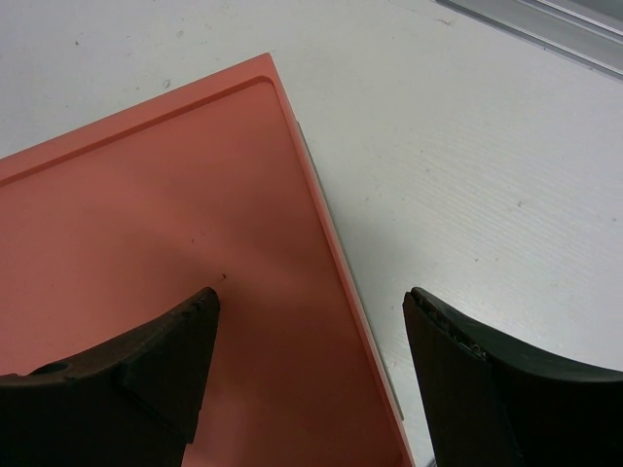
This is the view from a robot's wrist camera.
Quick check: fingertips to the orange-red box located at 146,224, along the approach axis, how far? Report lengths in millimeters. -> 27 mm
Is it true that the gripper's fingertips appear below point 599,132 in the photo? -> Yes
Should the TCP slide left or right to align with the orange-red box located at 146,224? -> Left
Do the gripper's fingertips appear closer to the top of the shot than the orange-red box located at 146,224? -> No
